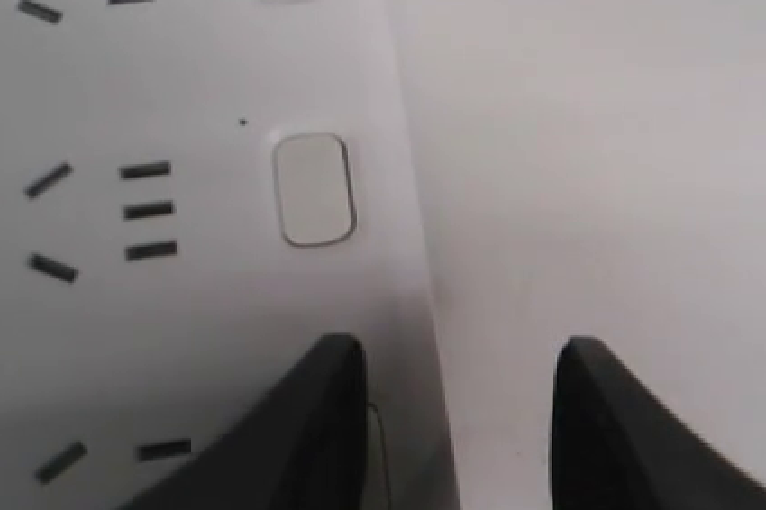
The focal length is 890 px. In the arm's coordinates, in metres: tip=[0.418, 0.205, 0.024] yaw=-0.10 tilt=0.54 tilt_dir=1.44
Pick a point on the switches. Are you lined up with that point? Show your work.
Switches: at (379, 456)
Spot straight below the gripper: (454, 438)
Offset right in the picture ≈ -0.011 m
Offset up in the picture ≈ -0.003 m
Picture right, in the arm's axes = (cos(yaw), sin(yaw)) = (cos(-0.10), sin(-0.10)) = (0.995, -0.100)
Picture up, in the arm's axes = (-sin(yaw), cos(yaw)) = (0.100, 0.995)
Move = offset right · picture right + offset up · picture up = -0.011 · (0.995, -0.100) + (-0.003) · (0.100, 0.995) = (-0.011, -0.002) m
New position = tip + move = (0.418, 0.205) + (-0.011, -0.002) = (0.407, 0.203) m
Distance to move = √((-0.011)² + (-0.002)²) = 0.011 m
Lined up (within 0.02 m)? 0.011 < 0.02, so yes
